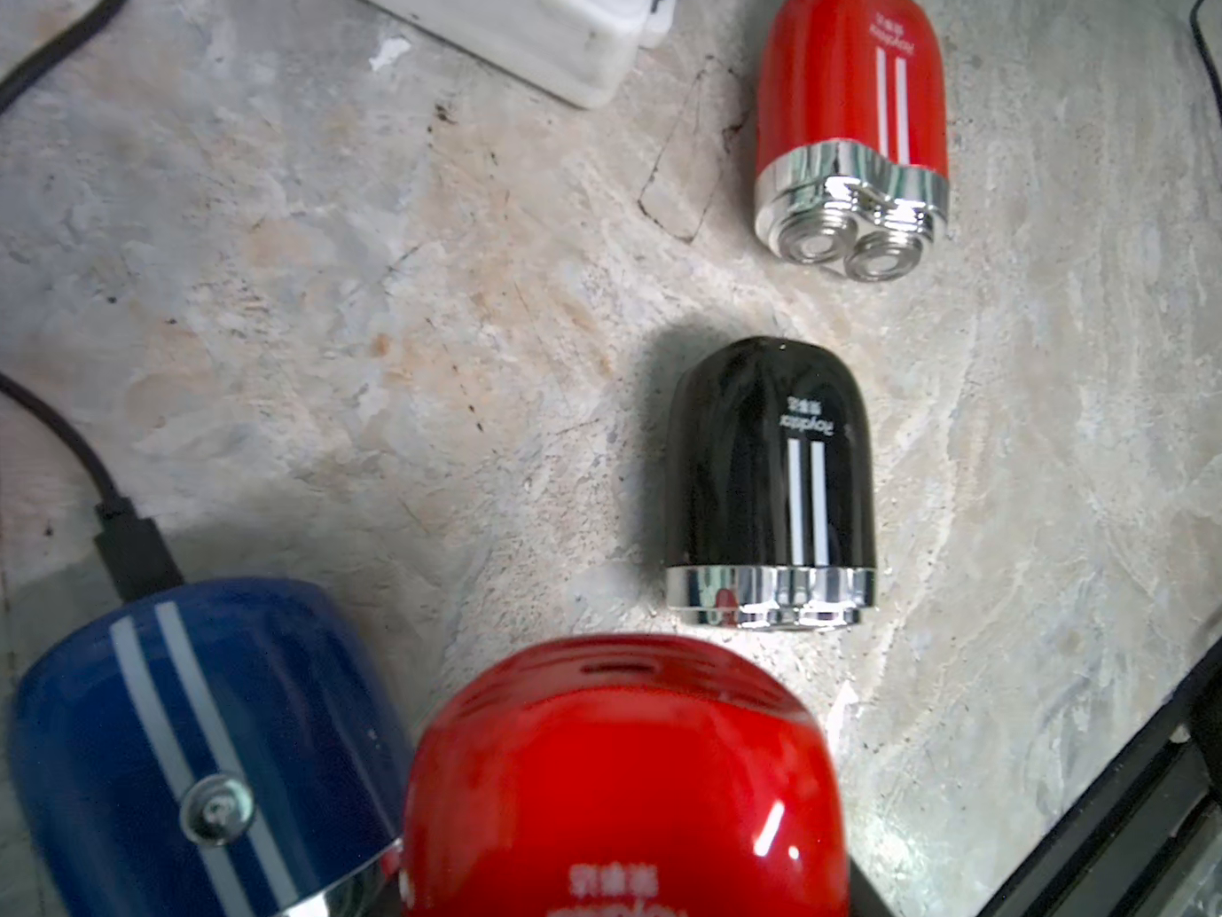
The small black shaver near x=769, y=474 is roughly 5.0 cm across.
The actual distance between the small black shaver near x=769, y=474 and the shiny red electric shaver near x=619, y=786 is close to 9.2 cm.
